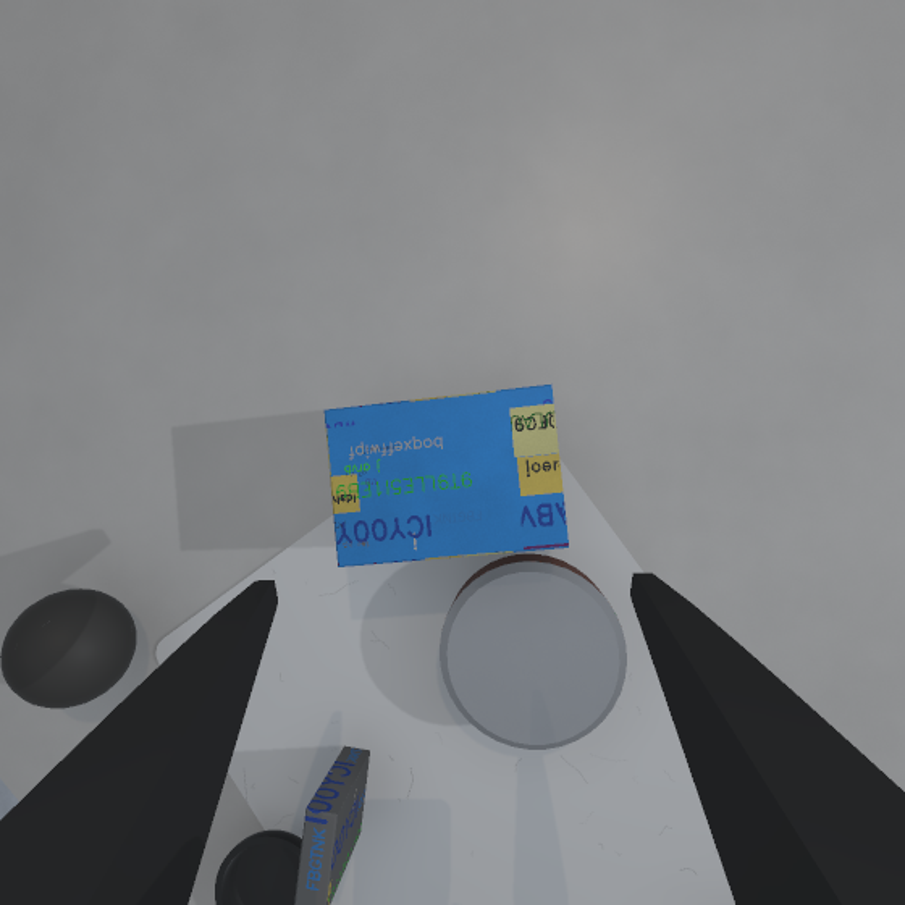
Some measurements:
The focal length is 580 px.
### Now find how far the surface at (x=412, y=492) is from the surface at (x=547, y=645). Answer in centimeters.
9.6

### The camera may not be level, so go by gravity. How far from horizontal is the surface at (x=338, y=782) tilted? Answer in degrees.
90

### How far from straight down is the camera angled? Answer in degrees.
6

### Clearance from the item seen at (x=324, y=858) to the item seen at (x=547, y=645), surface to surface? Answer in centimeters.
6.0

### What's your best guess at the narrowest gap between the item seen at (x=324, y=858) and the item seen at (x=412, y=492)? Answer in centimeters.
10.5

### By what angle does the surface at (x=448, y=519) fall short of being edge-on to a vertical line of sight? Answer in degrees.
90

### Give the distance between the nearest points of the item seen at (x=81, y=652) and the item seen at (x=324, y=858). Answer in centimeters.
11.5

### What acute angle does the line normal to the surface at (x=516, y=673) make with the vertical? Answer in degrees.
0

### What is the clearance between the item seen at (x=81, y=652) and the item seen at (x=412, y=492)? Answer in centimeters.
12.9

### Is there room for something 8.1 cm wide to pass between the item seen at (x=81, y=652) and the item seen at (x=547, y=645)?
yes

